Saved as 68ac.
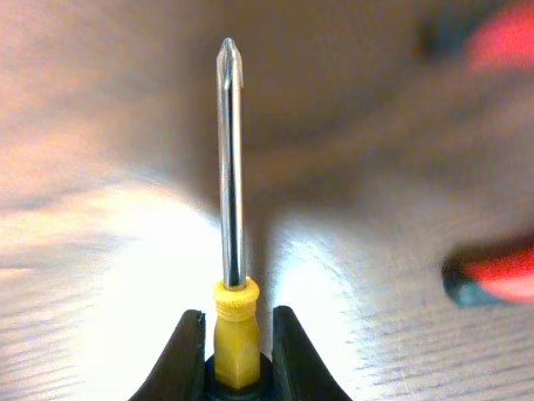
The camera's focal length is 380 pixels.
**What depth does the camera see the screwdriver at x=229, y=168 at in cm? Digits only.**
12.0

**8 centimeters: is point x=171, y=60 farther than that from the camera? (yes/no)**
yes

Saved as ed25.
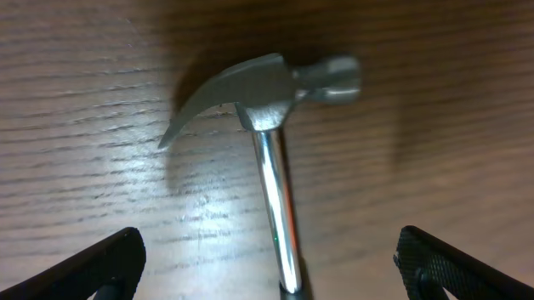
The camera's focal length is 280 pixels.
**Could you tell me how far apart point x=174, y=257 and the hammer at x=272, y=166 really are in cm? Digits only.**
6.6

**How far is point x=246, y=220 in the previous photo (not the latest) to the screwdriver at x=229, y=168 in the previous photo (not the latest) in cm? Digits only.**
1.8

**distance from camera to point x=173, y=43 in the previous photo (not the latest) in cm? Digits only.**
11.3

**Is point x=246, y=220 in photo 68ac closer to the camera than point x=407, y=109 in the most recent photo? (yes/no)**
no

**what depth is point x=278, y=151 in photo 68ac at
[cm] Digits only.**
12.0

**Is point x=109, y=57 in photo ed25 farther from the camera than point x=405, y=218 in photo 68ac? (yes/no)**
no

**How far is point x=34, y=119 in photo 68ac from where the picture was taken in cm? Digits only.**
11.9

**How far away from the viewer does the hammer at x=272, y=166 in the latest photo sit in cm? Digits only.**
10.6

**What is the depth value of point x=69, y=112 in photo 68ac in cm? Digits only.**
11.8

